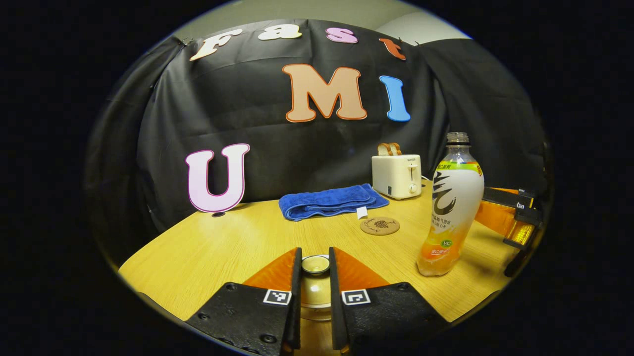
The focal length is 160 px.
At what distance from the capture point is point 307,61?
48.6 centimetres

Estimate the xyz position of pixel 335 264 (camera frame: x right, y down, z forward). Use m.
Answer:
(0.017, 0.084, 0.121)

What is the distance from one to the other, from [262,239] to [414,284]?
0.275 m

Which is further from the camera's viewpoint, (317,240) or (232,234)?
(232,234)

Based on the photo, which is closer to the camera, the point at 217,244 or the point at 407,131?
the point at 217,244

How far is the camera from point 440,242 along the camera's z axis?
104 mm

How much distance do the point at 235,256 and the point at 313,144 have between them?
0.480 m

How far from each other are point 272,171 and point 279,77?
42.9 centimetres

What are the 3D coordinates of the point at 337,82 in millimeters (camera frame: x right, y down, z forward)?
(85, -445, 516)

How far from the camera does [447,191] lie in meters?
0.098

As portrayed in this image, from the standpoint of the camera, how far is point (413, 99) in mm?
544

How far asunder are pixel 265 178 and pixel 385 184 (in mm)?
422

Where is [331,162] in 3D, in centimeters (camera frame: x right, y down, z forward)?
(5.8, -7.8, 59.3)

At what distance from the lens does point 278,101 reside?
51.4 cm

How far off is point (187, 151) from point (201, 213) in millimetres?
283

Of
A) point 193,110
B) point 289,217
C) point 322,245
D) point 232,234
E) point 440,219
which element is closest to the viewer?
point 440,219

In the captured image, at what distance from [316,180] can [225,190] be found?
357 millimetres

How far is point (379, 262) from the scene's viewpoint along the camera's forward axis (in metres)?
0.179

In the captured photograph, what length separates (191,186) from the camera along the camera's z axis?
18.45 inches

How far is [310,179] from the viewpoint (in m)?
0.600

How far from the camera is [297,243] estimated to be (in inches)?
10.38

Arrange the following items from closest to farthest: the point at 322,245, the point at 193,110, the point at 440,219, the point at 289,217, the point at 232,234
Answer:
the point at 440,219
the point at 322,245
the point at 232,234
the point at 289,217
the point at 193,110

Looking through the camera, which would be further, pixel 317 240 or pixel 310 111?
pixel 310 111
